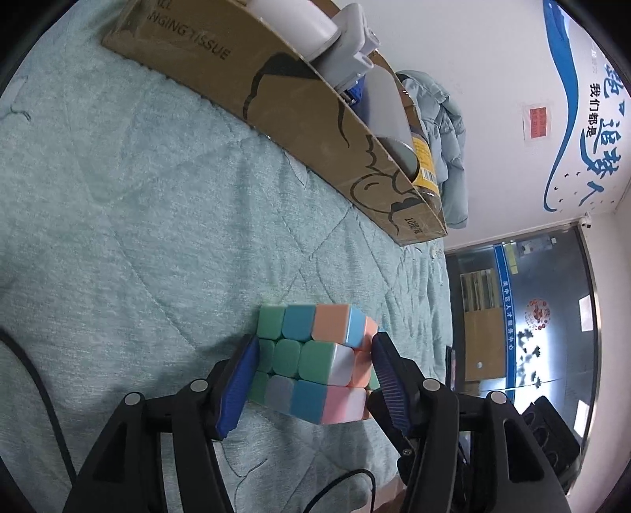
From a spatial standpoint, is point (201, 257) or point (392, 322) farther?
point (392, 322)

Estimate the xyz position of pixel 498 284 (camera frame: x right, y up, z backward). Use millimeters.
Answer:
(1925, -114, -2026)

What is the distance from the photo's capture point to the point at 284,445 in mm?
134

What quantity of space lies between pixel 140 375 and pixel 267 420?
0.083 meters

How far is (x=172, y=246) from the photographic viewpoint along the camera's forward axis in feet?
0.353

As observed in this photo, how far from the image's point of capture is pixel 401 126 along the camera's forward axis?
0.188 meters

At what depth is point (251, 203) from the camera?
0.505 ft

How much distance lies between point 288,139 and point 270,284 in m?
0.118

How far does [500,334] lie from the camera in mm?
1888

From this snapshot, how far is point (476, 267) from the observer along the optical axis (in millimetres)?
2241

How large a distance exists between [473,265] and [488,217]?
70.6 cm

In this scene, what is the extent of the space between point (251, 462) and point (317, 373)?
84 millimetres

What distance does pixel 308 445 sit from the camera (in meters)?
0.150

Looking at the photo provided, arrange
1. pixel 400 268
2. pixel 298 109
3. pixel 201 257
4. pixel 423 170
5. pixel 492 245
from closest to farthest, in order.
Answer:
pixel 201 257, pixel 298 109, pixel 423 170, pixel 400 268, pixel 492 245

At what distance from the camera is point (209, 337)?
11.7 cm

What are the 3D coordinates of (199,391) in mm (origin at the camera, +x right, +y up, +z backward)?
(-41, -42, -72)

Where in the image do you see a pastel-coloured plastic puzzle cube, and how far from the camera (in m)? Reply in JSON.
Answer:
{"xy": [316, 363], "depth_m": 0.103}

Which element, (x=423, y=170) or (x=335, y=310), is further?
(x=423, y=170)
